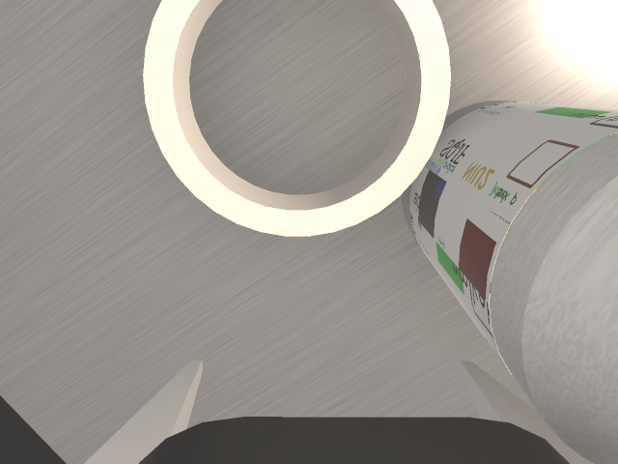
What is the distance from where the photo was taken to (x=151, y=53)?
153 mm

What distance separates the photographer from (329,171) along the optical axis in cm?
18.7

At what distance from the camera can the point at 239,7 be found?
0.17 metres

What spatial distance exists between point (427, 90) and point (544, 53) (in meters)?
0.05

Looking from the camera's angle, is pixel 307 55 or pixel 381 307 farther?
pixel 381 307

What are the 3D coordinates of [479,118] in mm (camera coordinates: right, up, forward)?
(51, 34, 154)

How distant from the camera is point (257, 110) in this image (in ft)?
0.59

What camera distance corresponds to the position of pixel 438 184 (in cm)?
14.5

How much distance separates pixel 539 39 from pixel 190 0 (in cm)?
11.6

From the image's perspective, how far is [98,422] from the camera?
0.710ft

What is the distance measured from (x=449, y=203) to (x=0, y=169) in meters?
0.16

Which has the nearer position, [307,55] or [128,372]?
[307,55]

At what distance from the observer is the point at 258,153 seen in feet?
0.61

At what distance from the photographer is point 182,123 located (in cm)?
16.3

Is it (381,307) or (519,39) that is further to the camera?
(381,307)

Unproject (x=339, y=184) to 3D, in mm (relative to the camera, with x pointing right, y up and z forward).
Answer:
(11, 18, 189)

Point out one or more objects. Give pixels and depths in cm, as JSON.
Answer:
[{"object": "bottle", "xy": [582, 266], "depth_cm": 7.8}]

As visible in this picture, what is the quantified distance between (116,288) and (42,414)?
68mm
